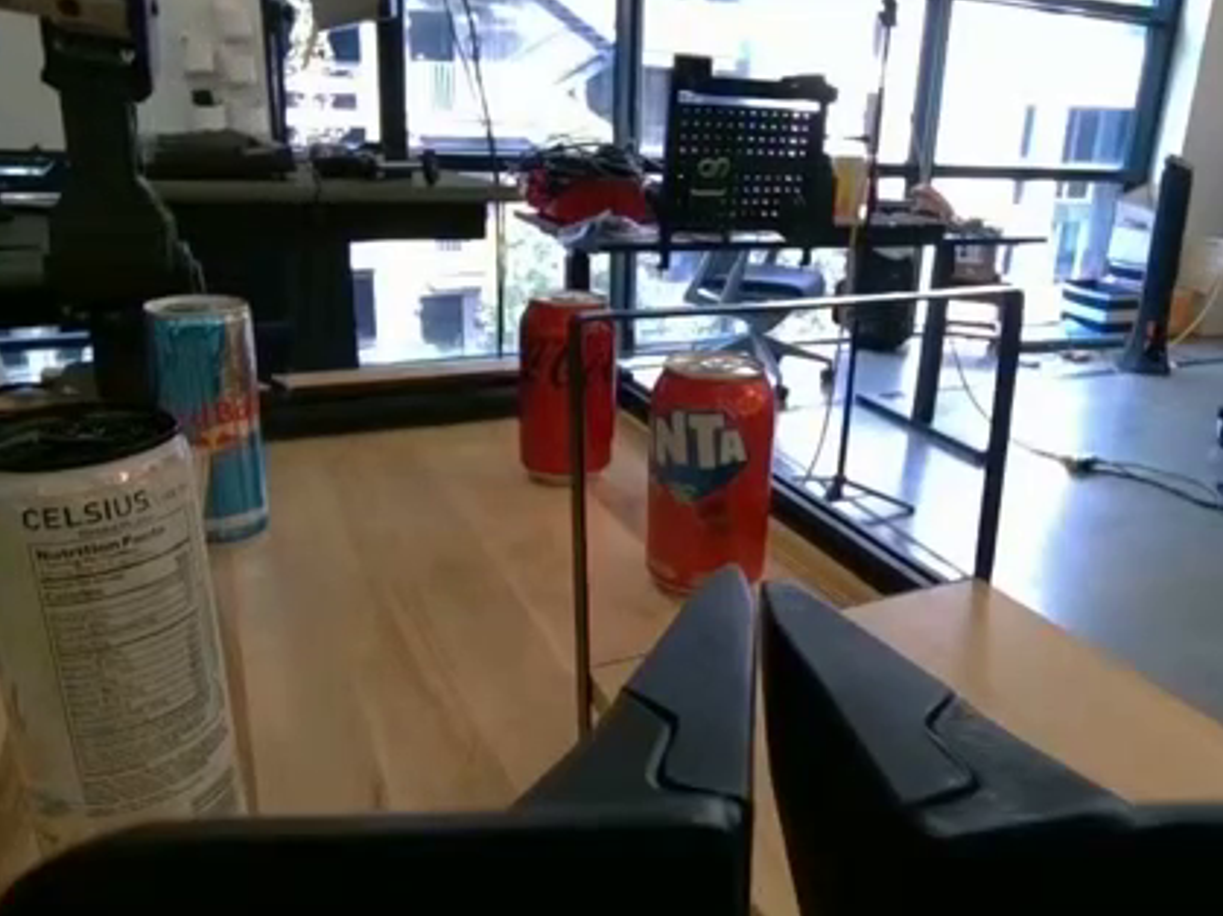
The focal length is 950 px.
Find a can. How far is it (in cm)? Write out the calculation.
Pixel: (716, 406)
Edge pixels: (652, 470), (769, 475)
Apparent span = sqrt((769 - 652)^2 + (475 - 470)^2) = 117 px
Physical span ≈ 6.0 cm
Distance = focal length * physical span / apparent span = 950 * 6.0 / 117 = 48.7 cm
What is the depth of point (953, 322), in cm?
397.1
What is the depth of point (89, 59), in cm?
29.7
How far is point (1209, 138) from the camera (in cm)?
478.3
